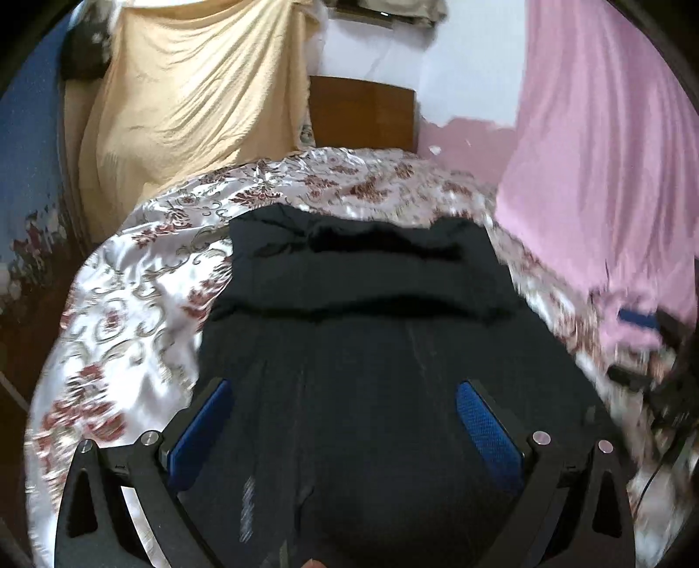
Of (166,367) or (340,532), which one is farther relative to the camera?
(166,367)

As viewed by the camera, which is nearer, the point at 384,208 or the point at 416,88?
the point at 384,208

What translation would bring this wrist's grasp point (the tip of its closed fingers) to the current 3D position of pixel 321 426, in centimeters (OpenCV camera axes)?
(-2.1, 7.4, 9.0)

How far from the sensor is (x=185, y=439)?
6.6 centimetres

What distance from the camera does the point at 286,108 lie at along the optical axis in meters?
1.185

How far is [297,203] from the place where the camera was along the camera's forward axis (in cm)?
64.9

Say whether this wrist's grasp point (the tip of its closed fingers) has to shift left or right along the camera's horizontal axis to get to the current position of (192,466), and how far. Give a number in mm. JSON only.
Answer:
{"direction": "left", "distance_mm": 50}

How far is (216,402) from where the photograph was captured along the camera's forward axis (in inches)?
3.57

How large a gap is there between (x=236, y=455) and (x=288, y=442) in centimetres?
4.9

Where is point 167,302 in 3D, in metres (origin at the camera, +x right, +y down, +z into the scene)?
(-0.255, -0.002, 0.325)

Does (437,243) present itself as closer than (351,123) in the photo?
Yes

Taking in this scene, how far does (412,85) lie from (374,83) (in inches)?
11.99

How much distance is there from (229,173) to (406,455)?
0.961 metres

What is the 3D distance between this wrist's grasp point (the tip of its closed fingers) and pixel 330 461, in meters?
0.115

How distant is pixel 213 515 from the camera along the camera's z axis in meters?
0.143

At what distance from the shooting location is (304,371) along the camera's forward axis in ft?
0.877

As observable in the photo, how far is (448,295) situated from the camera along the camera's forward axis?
34.2 cm

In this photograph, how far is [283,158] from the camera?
1188 mm

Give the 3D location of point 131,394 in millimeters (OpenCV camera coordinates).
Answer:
(-222, 94, 201)

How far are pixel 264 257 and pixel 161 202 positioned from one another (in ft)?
1.277

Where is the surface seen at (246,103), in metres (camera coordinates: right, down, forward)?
(-0.448, -0.901, 0.901)

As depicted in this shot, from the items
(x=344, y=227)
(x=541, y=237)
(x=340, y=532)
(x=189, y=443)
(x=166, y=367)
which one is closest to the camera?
(x=189, y=443)

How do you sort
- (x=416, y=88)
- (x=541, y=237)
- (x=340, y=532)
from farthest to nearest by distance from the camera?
(x=416, y=88), (x=541, y=237), (x=340, y=532)

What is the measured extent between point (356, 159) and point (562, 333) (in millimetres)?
1221

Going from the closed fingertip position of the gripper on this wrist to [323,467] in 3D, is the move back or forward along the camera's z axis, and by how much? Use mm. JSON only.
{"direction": "forward", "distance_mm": 59}

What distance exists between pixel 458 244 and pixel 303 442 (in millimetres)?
369

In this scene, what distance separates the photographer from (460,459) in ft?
0.649
